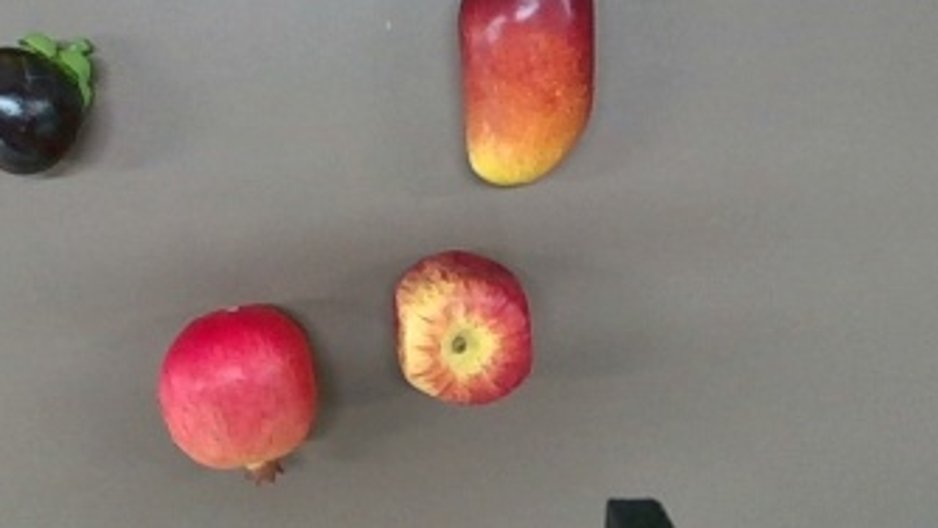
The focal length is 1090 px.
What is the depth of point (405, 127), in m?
0.551
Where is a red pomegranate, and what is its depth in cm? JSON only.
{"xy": [242, 388], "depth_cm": 50.4}
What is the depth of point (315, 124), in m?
0.552
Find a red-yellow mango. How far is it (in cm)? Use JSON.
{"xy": [526, 57], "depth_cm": 48.9}
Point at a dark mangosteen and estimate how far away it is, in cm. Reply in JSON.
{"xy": [21, 108], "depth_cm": 50.4}
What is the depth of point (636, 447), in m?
0.570
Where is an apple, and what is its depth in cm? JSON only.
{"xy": [464, 330], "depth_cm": 49.8}
